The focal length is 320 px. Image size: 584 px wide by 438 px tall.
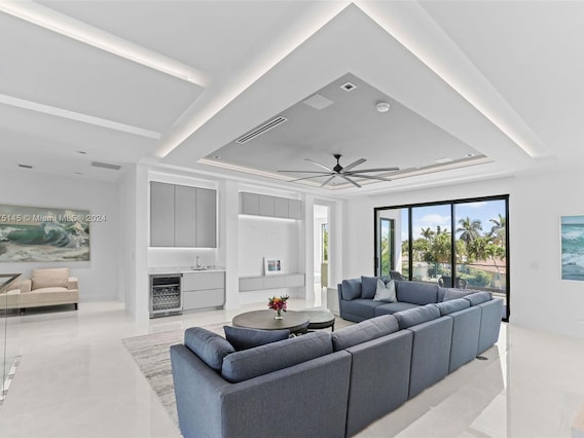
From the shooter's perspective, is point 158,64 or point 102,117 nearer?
point 158,64

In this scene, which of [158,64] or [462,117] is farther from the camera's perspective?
[462,117]

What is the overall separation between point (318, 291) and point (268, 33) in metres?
8.31

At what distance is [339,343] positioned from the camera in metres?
2.33

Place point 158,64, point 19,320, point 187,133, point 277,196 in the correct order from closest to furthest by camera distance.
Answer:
point 158,64
point 187,133
point 19,320
point 277,196

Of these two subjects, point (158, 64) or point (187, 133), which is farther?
point (187, 133)

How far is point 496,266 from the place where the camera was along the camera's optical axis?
19.7 ft

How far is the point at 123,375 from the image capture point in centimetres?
342

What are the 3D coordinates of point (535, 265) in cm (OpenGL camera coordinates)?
(424, -81, -541)

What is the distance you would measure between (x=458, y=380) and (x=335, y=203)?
6.21 meters

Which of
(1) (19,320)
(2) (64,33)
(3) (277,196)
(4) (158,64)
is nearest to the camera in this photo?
(2) (64,33)

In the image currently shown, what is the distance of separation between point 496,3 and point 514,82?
111 cm

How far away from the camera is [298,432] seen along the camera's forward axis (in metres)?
1.98

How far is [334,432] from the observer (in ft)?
7.14

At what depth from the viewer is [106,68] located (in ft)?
8.69

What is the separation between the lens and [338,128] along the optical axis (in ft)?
13.4

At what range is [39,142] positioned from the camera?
15.7 ft

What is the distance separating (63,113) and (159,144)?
4.05ft

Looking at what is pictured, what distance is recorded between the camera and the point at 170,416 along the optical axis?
8.66 ft

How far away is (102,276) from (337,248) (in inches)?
232

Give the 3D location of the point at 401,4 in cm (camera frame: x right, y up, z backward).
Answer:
(63, 124, -182)

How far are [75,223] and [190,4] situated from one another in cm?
699

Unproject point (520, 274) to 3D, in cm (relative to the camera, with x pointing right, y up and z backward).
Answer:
(412, -99, -560)
